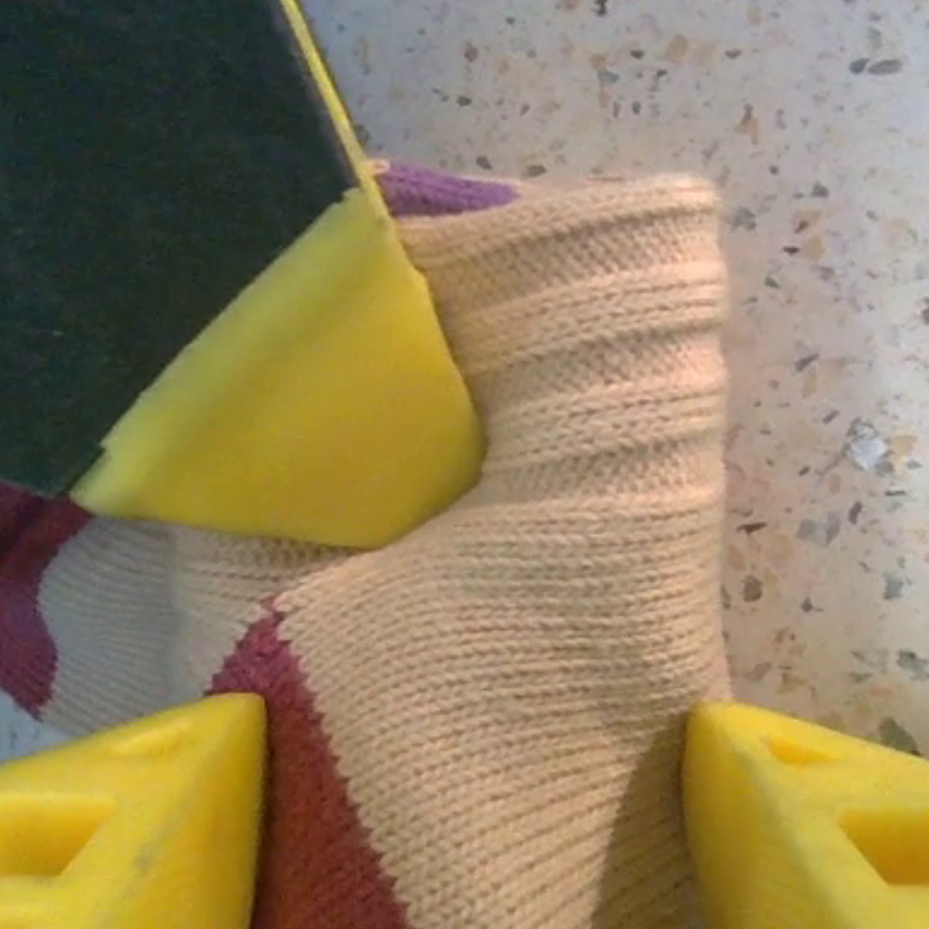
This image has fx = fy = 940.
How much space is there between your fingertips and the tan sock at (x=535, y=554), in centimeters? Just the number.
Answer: 2.6
